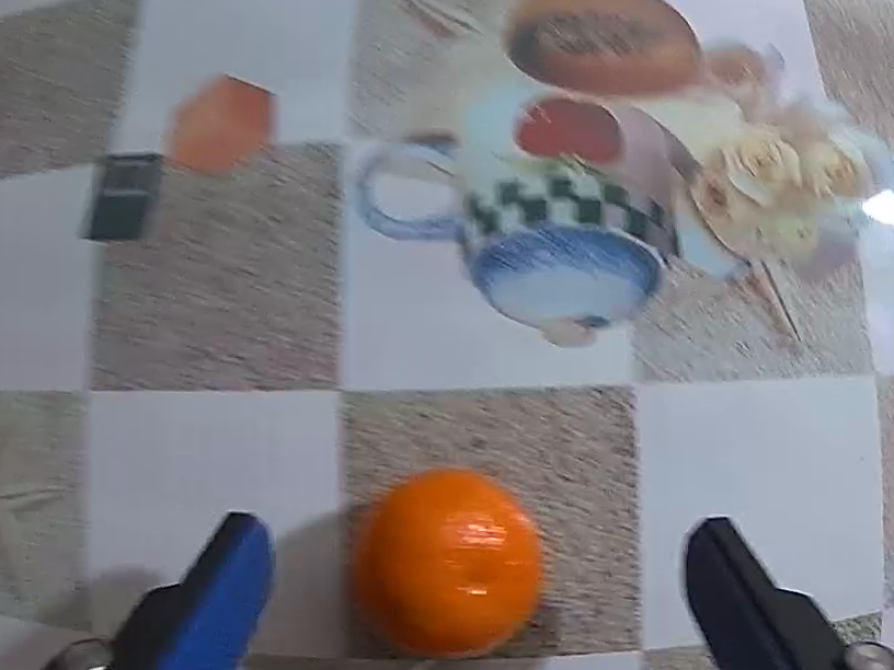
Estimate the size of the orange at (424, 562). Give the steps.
Actual span ≈ 3.5 cm
Opposite edges: (353, 562), (540, 562)
Span in the image = 540 - 353 = 187 px
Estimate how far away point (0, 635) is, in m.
0.136
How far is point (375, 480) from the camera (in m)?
0.147
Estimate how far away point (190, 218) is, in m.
0.157
